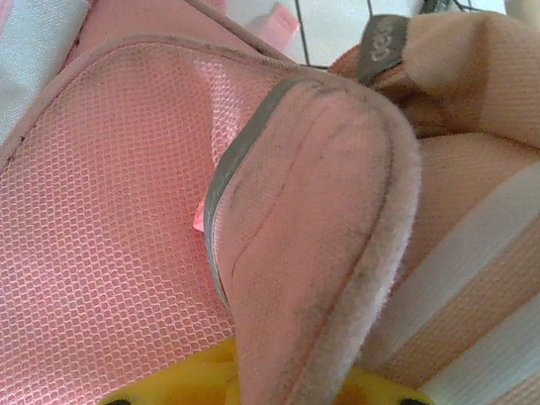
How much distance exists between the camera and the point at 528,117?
0.08 metres

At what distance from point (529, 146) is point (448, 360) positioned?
4.5 centimetres

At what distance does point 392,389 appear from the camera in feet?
0.22

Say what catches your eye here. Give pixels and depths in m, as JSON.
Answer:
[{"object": "student bag", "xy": [89, 272], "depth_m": 0.137}]

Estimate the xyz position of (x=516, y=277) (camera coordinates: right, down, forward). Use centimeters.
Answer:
(4.5, 1.4, 7.3)

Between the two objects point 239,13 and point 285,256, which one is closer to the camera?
point 285,256

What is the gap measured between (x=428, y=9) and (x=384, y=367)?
1.616ft

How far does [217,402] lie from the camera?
71 mm

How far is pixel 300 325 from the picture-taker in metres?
0.06

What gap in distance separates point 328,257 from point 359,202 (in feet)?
0.04

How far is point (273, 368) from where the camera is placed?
63 mm

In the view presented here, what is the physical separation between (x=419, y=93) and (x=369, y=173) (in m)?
0.04

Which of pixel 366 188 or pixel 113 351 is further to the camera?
pixel 113 351

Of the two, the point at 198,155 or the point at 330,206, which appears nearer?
the point at 330,206

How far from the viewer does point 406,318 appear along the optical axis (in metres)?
0.08

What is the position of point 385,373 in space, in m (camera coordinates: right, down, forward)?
(0.023, 0.034, 0.077)

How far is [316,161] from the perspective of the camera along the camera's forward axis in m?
0.08

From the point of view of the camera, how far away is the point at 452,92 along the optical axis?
89 millimetres
